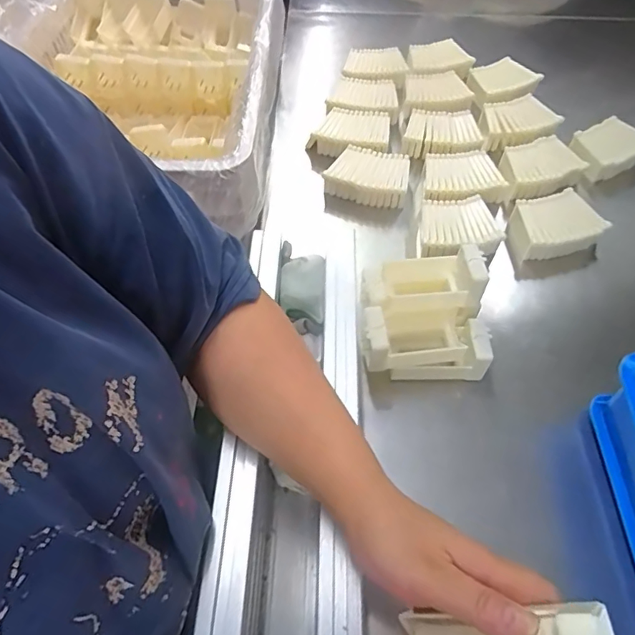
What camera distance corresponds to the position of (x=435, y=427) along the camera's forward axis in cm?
54.3

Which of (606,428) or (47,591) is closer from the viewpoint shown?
(47,591)

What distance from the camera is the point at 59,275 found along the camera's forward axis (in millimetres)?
212

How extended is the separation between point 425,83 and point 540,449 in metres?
0.62

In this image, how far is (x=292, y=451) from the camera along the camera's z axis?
1.033ft

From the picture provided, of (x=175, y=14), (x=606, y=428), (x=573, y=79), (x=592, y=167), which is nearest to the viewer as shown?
(x=606, y=428)

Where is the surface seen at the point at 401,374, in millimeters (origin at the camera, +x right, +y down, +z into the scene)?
(90, 58, 532)

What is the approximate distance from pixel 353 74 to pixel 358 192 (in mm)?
283

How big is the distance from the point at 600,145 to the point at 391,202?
1.121 ft

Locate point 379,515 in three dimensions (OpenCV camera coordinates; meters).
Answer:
(0.034, 0.107, 0.282)

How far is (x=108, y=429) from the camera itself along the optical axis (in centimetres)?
21.9

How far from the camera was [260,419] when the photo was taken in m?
0.32

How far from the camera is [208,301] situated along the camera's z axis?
0.31 meters

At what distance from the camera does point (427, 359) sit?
51.4cm

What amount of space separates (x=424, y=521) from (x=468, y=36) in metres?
1.25

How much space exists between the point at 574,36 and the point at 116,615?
1.31 meters

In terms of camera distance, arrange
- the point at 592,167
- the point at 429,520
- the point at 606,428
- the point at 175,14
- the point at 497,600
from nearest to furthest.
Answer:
the point at 497,600 < the point at 429,520 < the point at 606,428 < the point at 592,167 < the point at 175,14

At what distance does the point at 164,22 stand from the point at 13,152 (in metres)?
0.77

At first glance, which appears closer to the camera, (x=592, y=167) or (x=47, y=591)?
(x=47, y=591)

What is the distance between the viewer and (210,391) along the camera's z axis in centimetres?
34.2

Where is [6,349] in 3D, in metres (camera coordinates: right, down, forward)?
(-0.118, 0.011, 0.190)

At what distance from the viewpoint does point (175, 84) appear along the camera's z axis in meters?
0.75

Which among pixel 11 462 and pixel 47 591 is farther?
pixel 47 591
